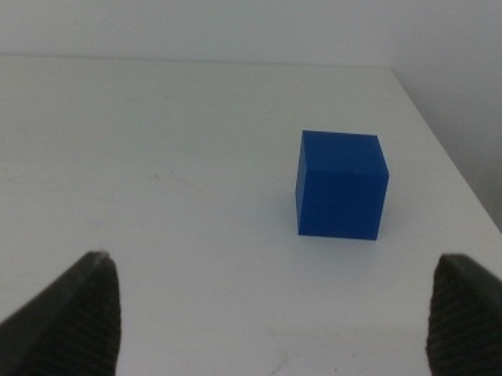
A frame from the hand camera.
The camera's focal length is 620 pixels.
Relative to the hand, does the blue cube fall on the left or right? Right
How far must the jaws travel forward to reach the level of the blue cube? About 23.7 cm
